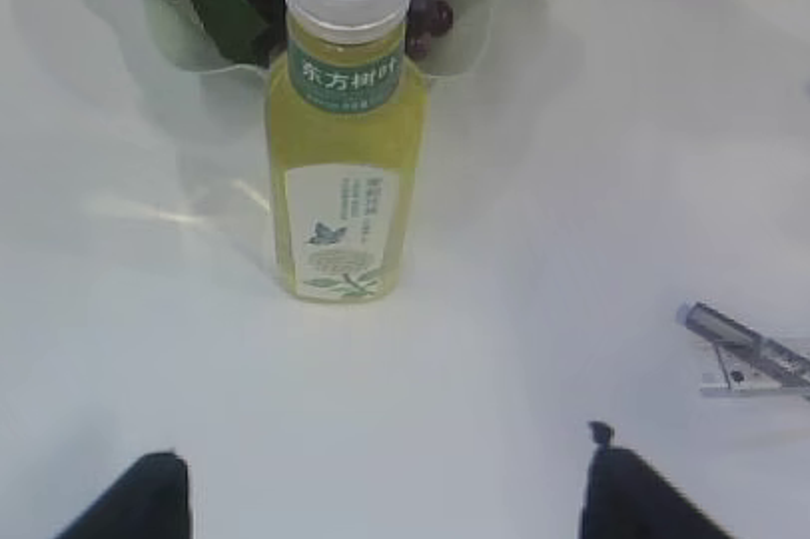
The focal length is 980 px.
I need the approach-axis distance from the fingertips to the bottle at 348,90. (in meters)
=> Looking down the gripper's axis, the fingertips are behind the bottle at 348,90 by 0.232 meters.
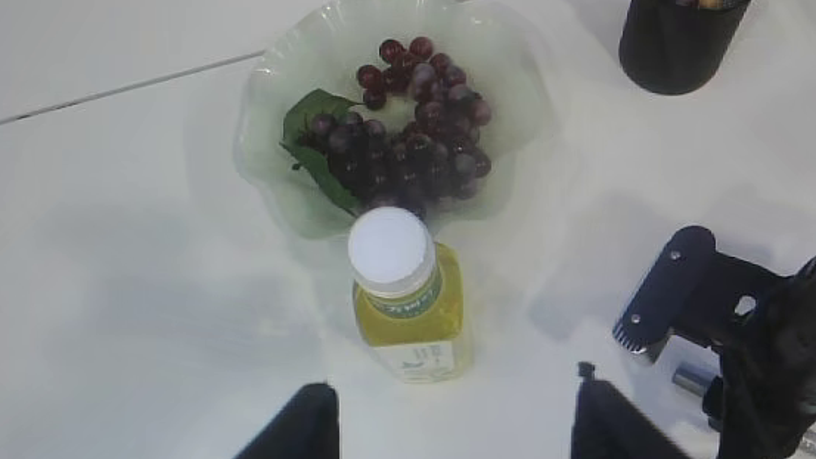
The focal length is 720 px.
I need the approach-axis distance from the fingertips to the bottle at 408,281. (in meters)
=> Looking down the gripper's axis, the fingertips are behind the bottle at 408,281 by 0.202 meters.
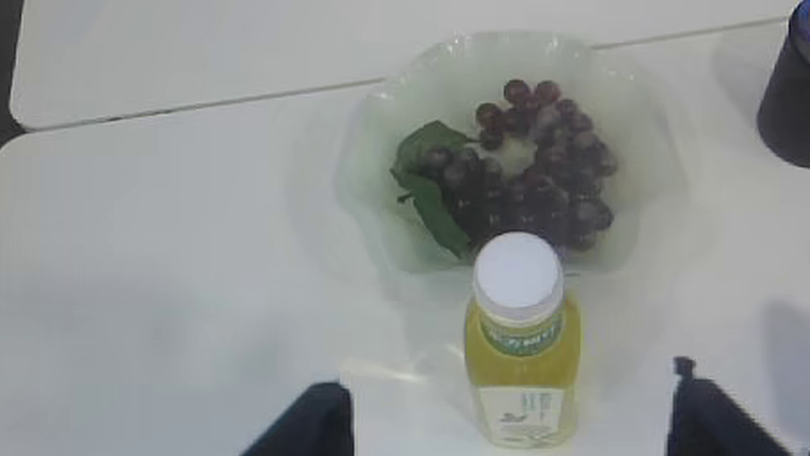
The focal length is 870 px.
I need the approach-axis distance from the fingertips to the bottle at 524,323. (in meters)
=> Looking down the gripper's axis, the fingertips are behind the bottle at 524,323 by 0.250 meters.
